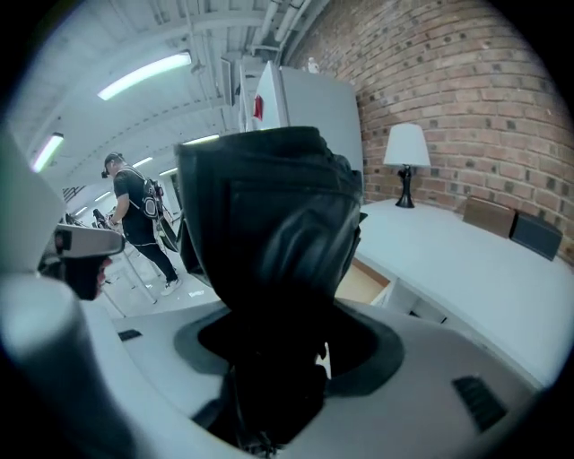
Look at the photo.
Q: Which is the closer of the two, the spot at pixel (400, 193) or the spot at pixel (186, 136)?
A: spot at pixel (400, 193)
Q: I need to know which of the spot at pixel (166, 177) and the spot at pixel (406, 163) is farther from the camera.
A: spot at pixel (166, 177)
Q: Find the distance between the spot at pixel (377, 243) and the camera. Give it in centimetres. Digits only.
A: 32.8
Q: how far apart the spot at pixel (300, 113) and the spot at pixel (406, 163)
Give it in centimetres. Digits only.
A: 52.7
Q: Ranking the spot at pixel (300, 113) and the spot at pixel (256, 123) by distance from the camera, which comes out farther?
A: spot at pixel (256, 123)
